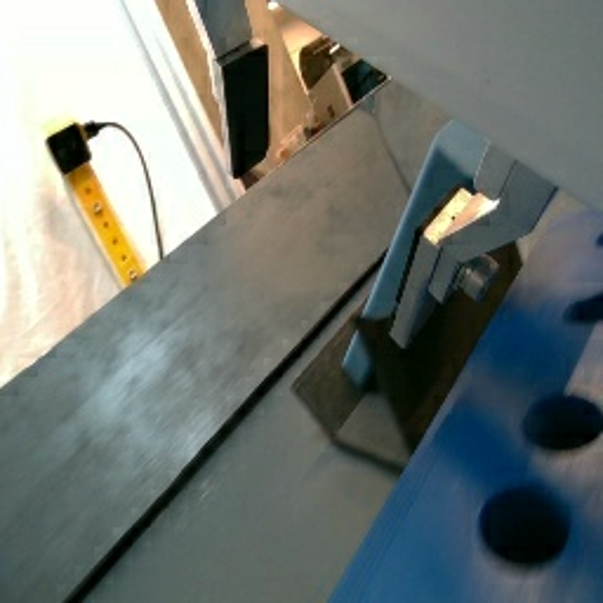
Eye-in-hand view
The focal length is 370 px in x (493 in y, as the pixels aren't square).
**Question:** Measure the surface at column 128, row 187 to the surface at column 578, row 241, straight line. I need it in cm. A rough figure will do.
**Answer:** Around 54 centimeters, point to point.

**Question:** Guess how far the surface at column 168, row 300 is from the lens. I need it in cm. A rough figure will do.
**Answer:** Approximately 44 centimeters.

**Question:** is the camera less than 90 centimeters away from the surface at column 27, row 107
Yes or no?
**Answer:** Yes.

